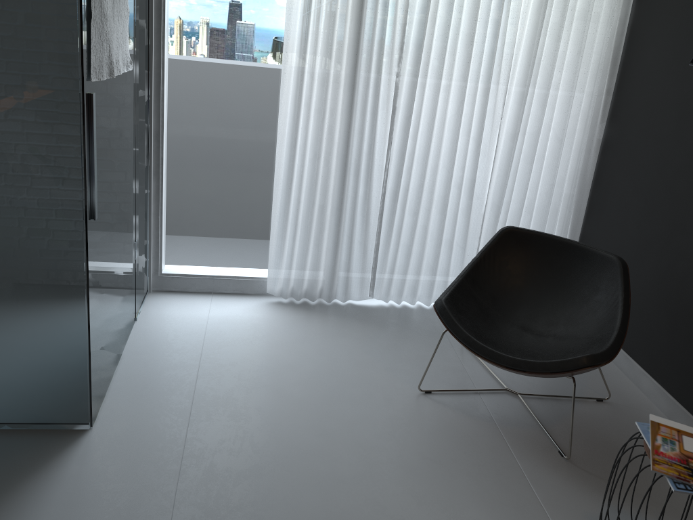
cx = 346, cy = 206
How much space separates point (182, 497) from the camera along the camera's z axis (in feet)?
6.62

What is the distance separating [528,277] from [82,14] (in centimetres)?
225

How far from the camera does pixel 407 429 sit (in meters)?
2.48

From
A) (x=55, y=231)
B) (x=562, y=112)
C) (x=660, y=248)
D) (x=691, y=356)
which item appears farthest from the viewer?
(x=562, y=112)

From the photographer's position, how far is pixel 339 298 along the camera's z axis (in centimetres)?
352

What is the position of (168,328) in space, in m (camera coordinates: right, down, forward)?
(-0.91, 0.62, 3.05)

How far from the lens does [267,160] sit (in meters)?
3.34

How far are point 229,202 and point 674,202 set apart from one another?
2.28 meters

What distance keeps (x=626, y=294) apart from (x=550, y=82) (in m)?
1.22

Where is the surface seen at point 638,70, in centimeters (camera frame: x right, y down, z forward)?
(153, -71, 313)

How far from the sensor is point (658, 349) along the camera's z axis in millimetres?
2860

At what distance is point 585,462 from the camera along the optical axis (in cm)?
240

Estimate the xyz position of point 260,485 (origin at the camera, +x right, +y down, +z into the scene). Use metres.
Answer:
(-0.30, 0.98, 2.11)

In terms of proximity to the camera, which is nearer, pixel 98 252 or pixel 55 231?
pixel 55 231

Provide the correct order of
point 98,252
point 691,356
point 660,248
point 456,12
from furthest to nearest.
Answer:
point 456,12 → point 660,248 → point 691,356 → point 98,252

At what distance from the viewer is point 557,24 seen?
3.18 metres

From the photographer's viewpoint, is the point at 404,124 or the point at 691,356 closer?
the point at 691,356

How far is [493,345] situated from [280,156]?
4.78 ft

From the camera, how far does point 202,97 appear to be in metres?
3.18

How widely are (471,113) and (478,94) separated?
4.5 inches

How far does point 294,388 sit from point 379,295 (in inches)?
39.9

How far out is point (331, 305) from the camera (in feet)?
11.4
